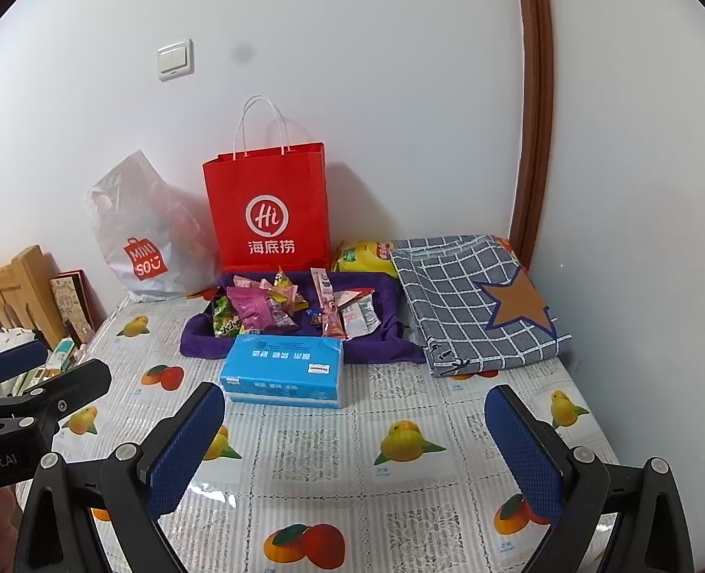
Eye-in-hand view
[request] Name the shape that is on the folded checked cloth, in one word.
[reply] Star
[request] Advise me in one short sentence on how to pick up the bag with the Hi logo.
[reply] Lift it gently by its white handles, keeping it upright.
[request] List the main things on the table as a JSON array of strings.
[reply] ["white plastic bag", "red paper bag", "purple tray or cloth", "snack packets", "blue pack", "yellow bag", "checked cloth with a star"]
[request] What's the z-distance of point (x=297, y=392) from the camera? I need it in centimetres. Round it.
[reply] 37
[request] Depth to the yellow snack bag seen at (x=361, y=255), please. I need it in centimetres. Round it.
[reply] 65
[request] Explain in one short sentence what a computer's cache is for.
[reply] A cache keeps frequently used data close at hand so it can be reached faster.
